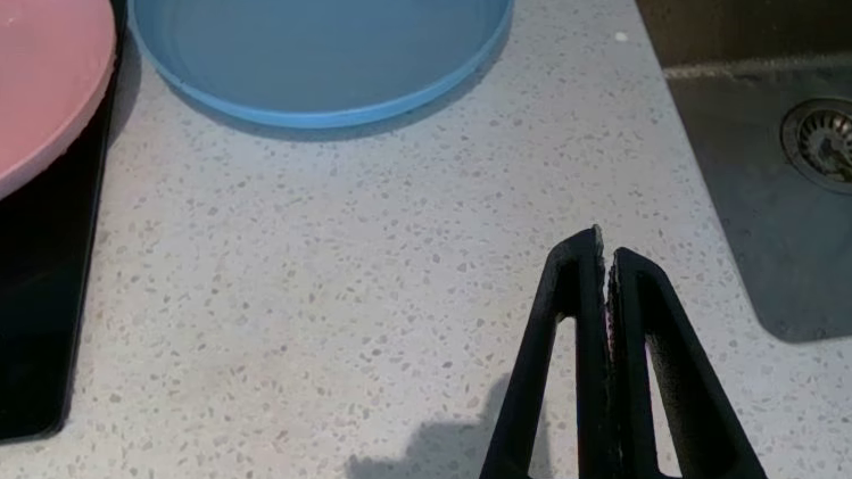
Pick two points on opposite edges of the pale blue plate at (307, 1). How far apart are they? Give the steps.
Actual span ≈ 18.9 cm
Endpoints: (129, 1), (512, 1)
Span in the image = 512 - 129 = 383 px
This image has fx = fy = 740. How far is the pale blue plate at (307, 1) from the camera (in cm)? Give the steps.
Depth = focal length · actual span / span in the image = 740 · 18.9 / 383 = 36.5 cm
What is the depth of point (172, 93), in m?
0.36
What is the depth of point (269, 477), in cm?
26.8
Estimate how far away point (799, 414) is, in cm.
29.5
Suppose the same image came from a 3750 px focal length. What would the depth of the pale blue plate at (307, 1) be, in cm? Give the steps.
Depth = focal length · actual span / span in the image = 3750 · 18.9 / 383 = 185.1 cm
